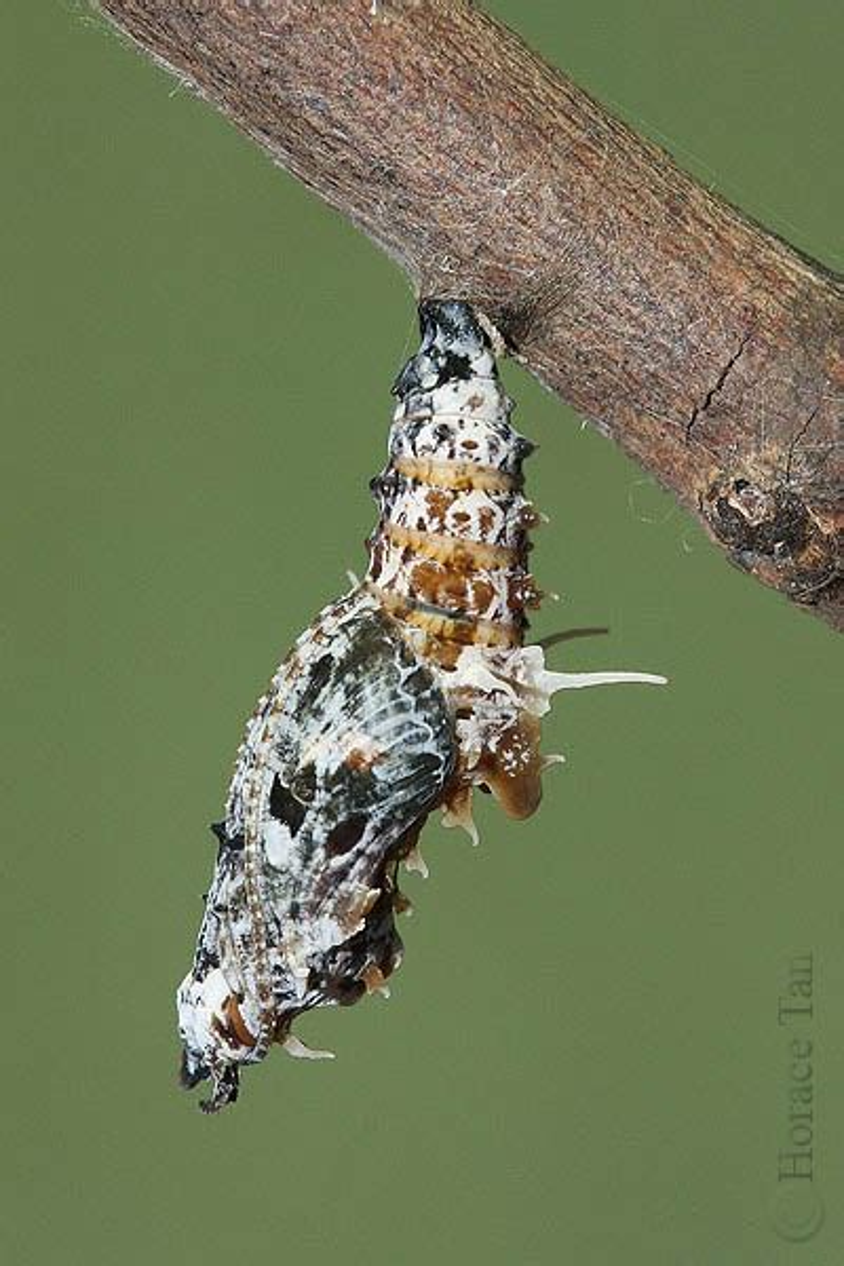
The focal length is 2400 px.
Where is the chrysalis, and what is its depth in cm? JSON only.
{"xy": [380, 720], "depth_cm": 5.8}
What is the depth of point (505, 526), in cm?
5.8
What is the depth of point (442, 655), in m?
0.059
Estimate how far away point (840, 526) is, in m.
0.053
